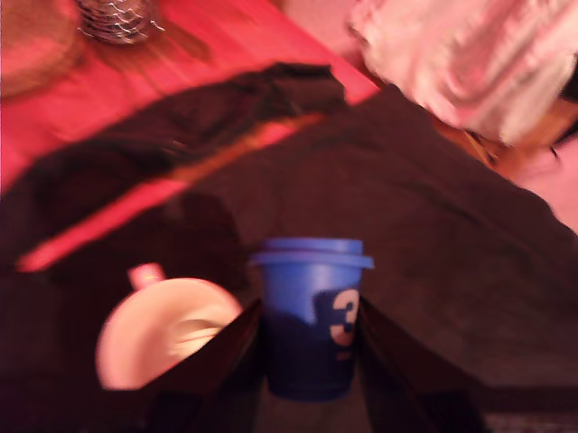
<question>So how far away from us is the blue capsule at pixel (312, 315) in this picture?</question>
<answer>10cm</answer>
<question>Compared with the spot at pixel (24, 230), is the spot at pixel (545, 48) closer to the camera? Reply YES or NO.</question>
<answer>NO</answer>
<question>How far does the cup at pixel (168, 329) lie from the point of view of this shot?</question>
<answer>28cm</answer>
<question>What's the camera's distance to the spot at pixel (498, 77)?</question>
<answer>50cm</answer>
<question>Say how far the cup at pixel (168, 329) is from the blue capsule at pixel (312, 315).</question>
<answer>21cm</answer>
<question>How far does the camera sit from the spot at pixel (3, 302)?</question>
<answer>31cm</answer>
